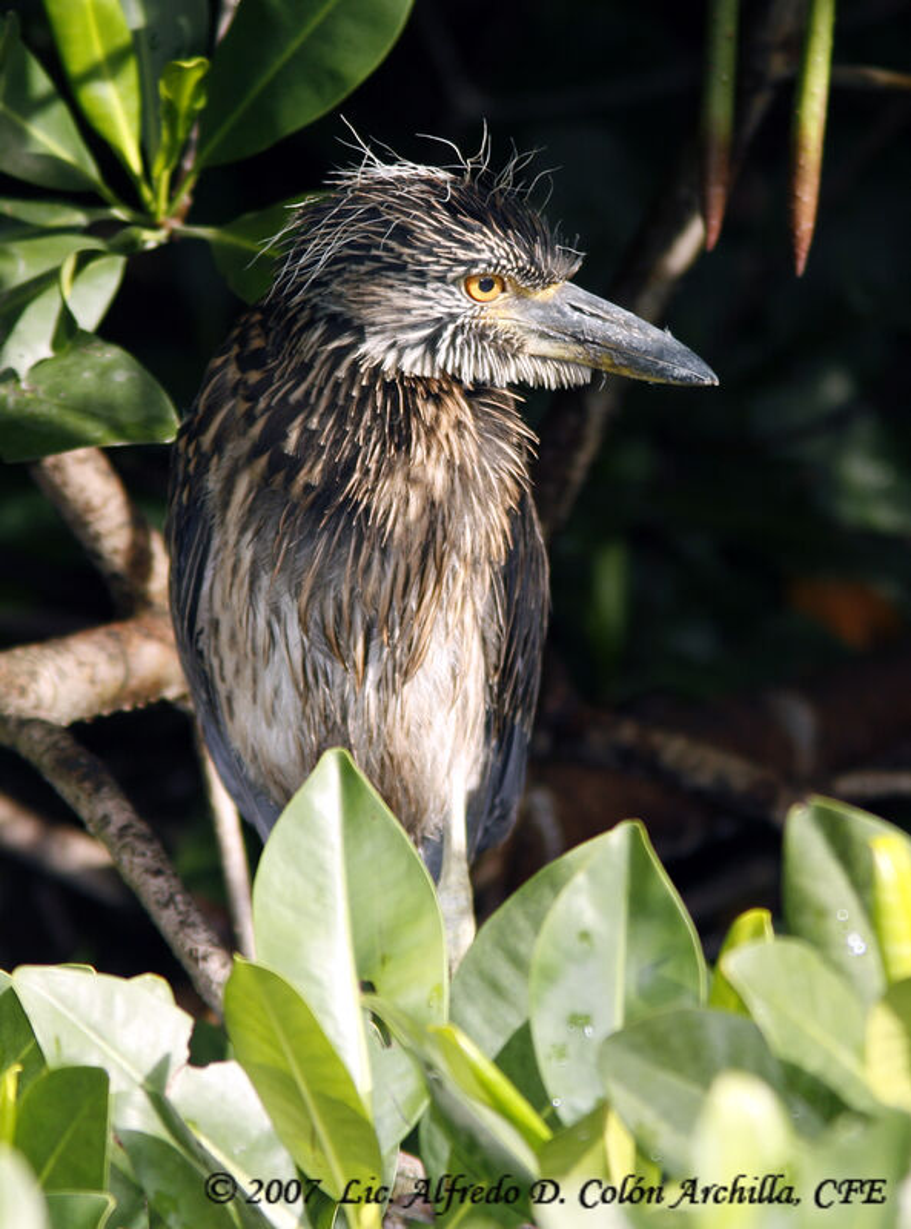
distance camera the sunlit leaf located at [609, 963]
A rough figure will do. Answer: It's 57 centimeters away.
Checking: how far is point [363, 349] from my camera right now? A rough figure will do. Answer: It's roughly 79 centimeters from the lens.
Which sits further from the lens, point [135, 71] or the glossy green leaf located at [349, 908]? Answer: Farther: point [135, 71]
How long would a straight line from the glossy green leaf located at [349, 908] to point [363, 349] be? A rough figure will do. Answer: Best guess: 27 centimeters.
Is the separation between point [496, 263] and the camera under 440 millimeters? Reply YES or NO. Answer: NO
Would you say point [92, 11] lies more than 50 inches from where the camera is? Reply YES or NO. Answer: NO
